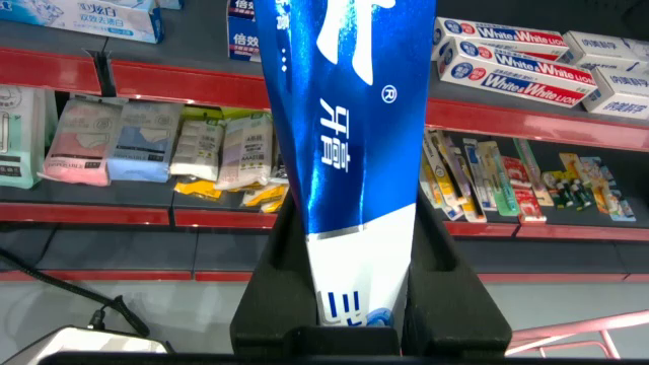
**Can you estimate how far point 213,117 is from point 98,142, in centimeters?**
24.7 cm

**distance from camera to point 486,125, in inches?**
18.3 in

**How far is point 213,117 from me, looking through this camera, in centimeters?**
82.0 cm

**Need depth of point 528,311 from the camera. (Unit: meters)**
1.303 m

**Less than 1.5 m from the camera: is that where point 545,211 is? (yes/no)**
Yes

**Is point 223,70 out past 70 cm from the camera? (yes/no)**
No

